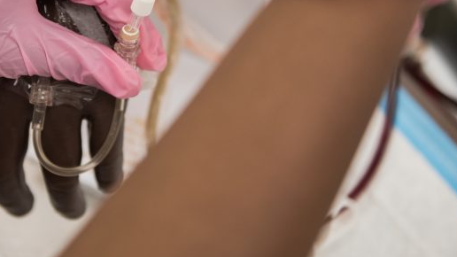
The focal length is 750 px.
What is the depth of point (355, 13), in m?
0.292
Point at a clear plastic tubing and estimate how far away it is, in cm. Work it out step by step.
Location: (39, 123)
Edge pixels: (30, 102), (107, 155)
Span in pixels = sqrt((107 - 30)^2 + (155 - 102)^2) = 93 px
Real span ≈ 5.0 cm
Distance from the camera = focal length * real span / span in pixels = 750 * 5.0 / 93 = 40.3 cm
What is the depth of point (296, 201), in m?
0.283
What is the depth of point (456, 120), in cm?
53.9
